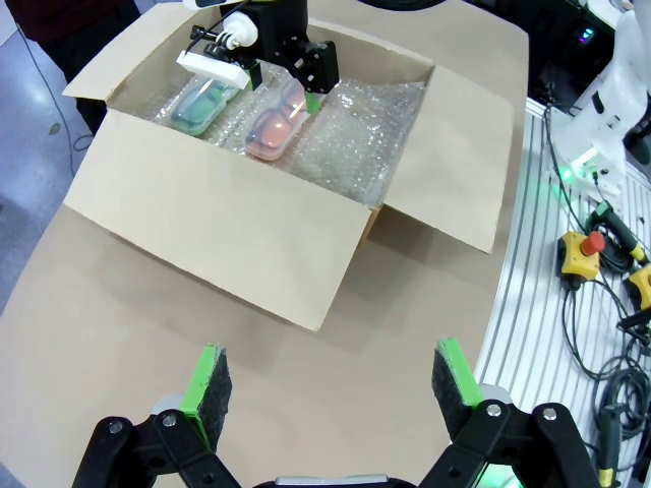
what's the gap in depth from the spot at x=557, y=467 to the spot at x=155, y=428
I need it in m. Round it. Format: JSON
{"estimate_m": 0.02}
what's the gap in depth from the spot at x=261, y=450 to the spot at x=381, y=239
I need it in m. Round it. Format: JSON
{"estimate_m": 0.10}
How far does the spot at x=109, y=73 lie from the point of view of this shot (m)? Round it. Format: JSON
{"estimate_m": 0.40}
